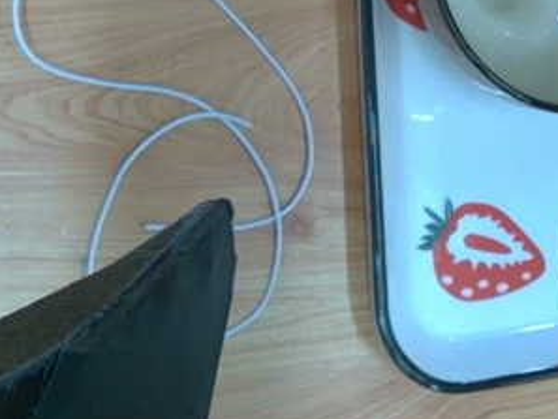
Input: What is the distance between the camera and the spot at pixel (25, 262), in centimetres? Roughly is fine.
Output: 34 centimetres
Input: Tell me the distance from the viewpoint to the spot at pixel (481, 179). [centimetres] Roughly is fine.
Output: 38 centimetres
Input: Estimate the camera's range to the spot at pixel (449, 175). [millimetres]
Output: 374 millimetres
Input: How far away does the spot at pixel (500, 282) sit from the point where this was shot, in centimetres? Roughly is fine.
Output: 38 centimetres
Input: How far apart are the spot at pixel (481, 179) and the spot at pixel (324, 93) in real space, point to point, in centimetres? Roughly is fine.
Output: 9 centimetres
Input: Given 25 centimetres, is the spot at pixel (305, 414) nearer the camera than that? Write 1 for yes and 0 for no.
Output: 0
